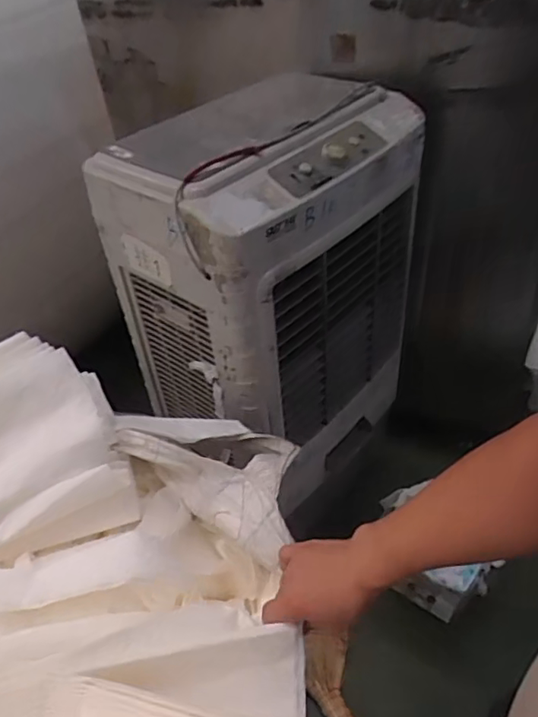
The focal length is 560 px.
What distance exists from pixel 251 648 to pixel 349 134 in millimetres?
849

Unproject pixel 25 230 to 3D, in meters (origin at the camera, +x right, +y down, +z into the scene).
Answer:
(-0.671, -0.353, 1.556)

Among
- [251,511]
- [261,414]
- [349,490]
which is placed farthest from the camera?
[349,490]

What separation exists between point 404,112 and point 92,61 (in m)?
0.791

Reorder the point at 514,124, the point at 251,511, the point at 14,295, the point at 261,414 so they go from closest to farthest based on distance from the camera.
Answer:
the point at 251,511 < the point at 261,414 < the point at 514,124 < the point at 14,295

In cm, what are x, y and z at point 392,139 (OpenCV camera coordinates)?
(22.9, -40.5, 105.2)

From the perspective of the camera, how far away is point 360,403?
140.1 cm

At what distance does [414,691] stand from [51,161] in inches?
61.93

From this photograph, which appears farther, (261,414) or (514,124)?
(514,124)

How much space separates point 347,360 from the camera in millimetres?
1257

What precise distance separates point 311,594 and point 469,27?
1069 millimetres

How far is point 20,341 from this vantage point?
0.933 m

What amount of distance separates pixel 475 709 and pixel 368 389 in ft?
2.506

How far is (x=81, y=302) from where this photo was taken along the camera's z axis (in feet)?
5.762

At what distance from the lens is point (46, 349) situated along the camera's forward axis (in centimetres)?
89.0

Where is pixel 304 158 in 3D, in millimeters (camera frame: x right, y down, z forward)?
(60, -337, 957)

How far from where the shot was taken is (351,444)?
1.461 meters

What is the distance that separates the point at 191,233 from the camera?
83.9 centimetres

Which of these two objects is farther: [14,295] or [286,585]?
[14,295]

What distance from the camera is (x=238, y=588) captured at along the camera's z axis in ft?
2.546

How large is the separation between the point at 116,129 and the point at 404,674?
153.6cm

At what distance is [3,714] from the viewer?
1.759 ft

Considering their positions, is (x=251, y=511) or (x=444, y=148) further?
(x=444, y=148)
